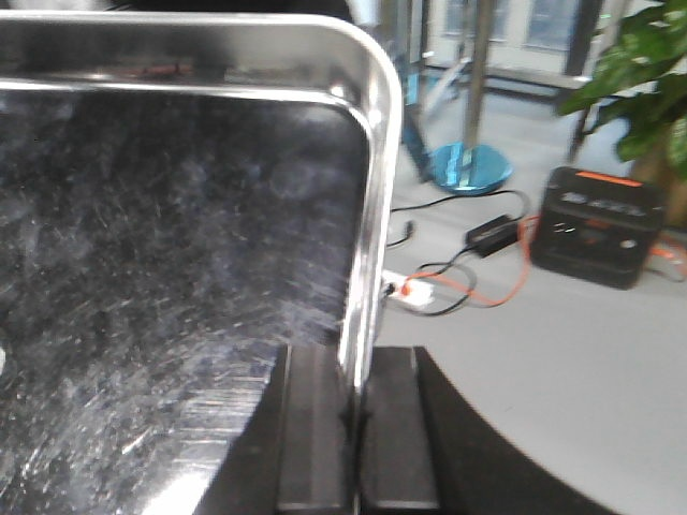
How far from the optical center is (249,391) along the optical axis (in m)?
0.157

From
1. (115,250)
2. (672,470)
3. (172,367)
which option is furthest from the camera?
(672,470)

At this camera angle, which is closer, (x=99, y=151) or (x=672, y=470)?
(x=99, y=151)

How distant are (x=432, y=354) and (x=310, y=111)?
121.1 cm

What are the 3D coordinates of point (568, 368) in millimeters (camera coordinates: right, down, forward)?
(528, 301, 1256)

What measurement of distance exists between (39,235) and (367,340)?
0.165 m

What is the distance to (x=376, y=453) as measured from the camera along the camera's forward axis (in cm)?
9.1

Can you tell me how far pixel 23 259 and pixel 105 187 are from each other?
1.74 inches

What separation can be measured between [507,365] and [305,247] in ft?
3.889

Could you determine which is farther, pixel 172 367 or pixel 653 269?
pixel 653 269

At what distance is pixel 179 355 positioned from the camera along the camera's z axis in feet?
0.545

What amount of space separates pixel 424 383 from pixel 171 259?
0.382 ft

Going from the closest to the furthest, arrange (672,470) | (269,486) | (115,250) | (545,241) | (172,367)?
1. (269,486)
2. (172,367)
3. (115,250)
4. (672,470)
5. (545,241)

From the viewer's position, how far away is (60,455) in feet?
0.556

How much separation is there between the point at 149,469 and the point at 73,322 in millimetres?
71

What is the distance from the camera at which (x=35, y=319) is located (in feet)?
0.665

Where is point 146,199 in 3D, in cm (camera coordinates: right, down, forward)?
(-7.9, -1.7, 21.1)

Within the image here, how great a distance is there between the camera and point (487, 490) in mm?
71

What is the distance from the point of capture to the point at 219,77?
0.659 feet

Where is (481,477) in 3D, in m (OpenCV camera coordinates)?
(0.019, 0.033, 0.074)

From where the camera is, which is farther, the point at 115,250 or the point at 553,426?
the point at 553,426

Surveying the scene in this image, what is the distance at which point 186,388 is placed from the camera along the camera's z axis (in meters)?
0.158

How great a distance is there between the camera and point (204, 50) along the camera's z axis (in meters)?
0.198
